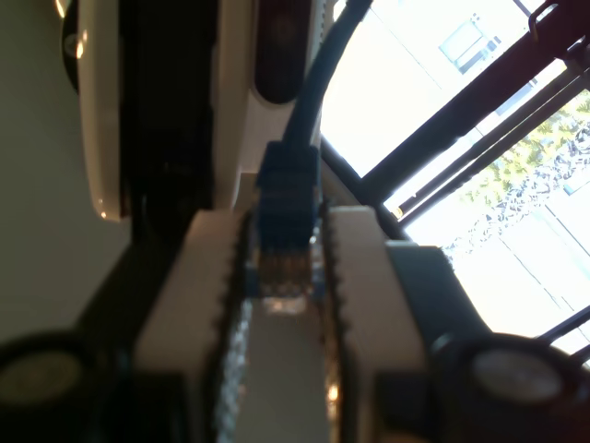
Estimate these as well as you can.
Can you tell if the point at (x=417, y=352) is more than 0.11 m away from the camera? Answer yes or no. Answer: no
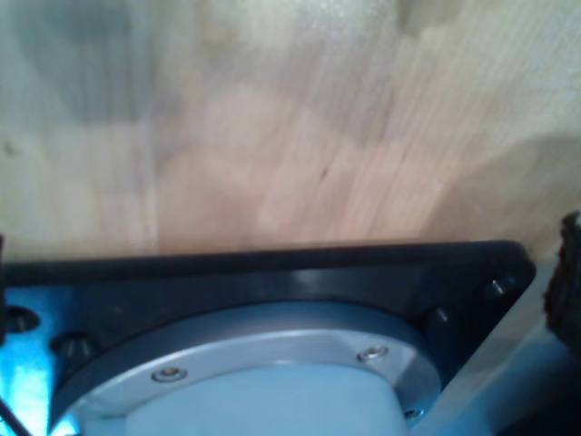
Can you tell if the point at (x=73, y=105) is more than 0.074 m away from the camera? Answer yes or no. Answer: yes
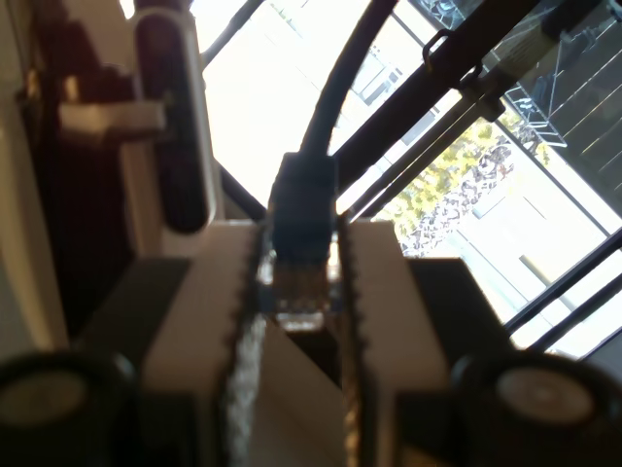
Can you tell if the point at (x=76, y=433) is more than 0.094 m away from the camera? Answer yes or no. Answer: no
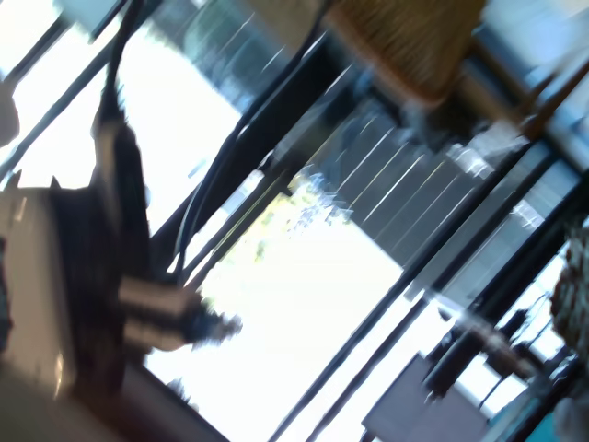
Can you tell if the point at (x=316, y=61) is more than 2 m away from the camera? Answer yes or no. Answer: yes
